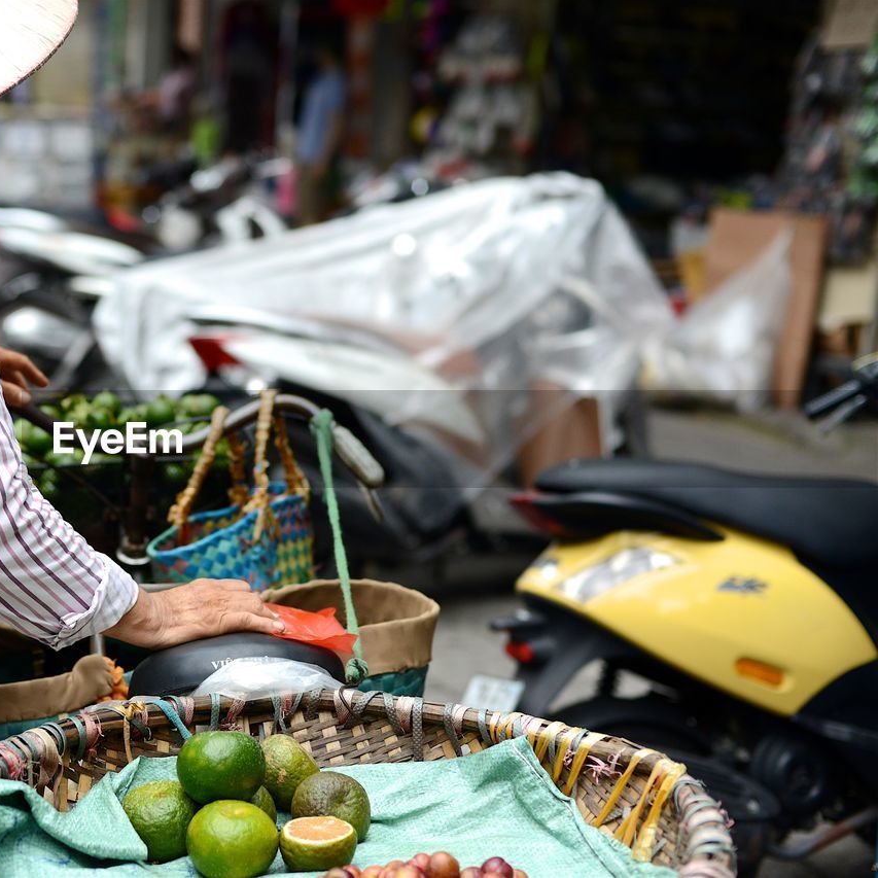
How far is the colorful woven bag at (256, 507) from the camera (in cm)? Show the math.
Opposite edges: (262, 393), (262, 590)
Actual size: about 19.3 cm
Apparent size = 590 - 393 = 197 px
Focal length: about 2910 px
Depth = focal length * actual size / apparent size = 2910 * 19.3 / 197 = 285.1 cm
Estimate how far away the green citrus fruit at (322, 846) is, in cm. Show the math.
Opposite edges: (279, 843), (357, 843)
Actual size: about 6.3 cm
Apparent size = 357 - 279 = 78 px
Depth = focal length * actual size / apparent size = 2910 * 6.3 / 78 = 235.0 cm
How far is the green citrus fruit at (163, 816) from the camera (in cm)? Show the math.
Opposite edges: (147, 782), (183, 856)
Actual size: about 6.8 cm
Apparent size = sqrt((183 - 147)^2 + (856 - 782)^2) = 82 px
Depth = focal length * actual size / apparent size = 2910 * 6.8 / 82 = 241.3 cm
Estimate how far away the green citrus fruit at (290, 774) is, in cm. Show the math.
Opposite edges: (288, 735), (288, 810)
Actual size: about 6.4 cm
Apparent size = 810 - 735 = 75 px
Depth = focal length * actual size / apparent size = 2910 * 6.4 / 75 = 248.3 cm
